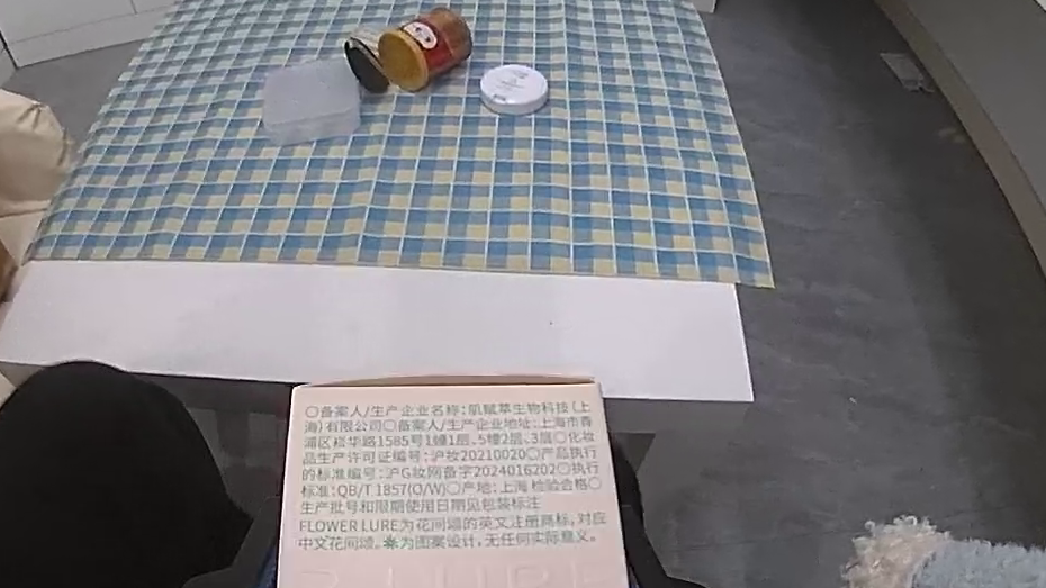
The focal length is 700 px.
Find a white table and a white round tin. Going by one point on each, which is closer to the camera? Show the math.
White table: pixel (370, 333), depth ≈ 46.4 cm
White round tin: pixel (513, 89), depth ≈ 56.7 cm
Comparison: 46.4 < 56.7
Answer: white table
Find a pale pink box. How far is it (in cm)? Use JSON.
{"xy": [452, 518], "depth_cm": 9.6}
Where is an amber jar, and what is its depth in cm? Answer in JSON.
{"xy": [431, 46], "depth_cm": 55.2}
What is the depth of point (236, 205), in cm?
52.9
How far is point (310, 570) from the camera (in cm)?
9.2
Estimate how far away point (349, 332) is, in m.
0.464
